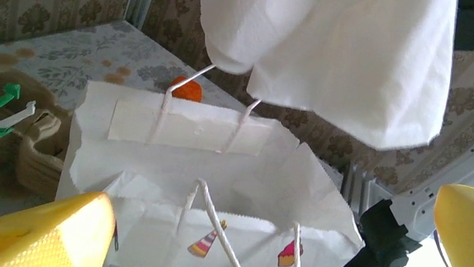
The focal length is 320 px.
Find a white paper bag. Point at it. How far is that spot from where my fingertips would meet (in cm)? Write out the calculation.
Where the fingertips would meet: at (273, 204), depth ≈ 9.4 cm
White paper bag: at (277, 187), depth ≈ 33.9 cm
Forward = object depth - fingertip depth = 33.9 - 9.4 = 24.5 cm
Right of the fingertips ≈ 1.0 cm
Down from the fingertips ≈ 7.2 cm
Total distance = sqrt(forward^2 + right^2 + down^2) = sqrt(24.5^2 + 1.0^2 + 7.2^2) = 25.6 cm
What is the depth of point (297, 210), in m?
0.31
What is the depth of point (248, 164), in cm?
35.2
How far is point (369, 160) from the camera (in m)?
0.84
